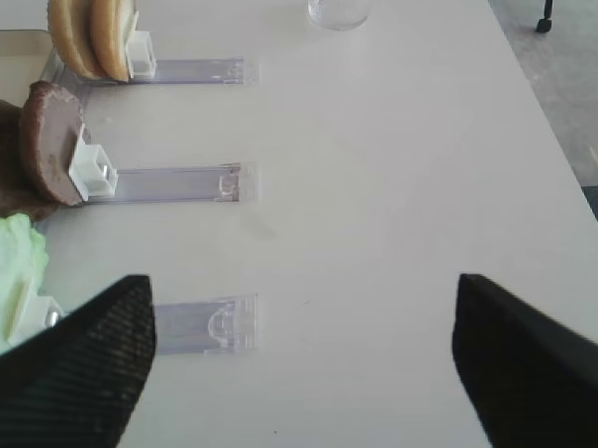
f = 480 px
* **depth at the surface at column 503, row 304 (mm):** 101
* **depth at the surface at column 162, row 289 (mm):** 352
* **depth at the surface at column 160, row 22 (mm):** 541
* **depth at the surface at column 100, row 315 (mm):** 96
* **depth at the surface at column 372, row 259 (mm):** 366
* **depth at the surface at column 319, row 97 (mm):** 471
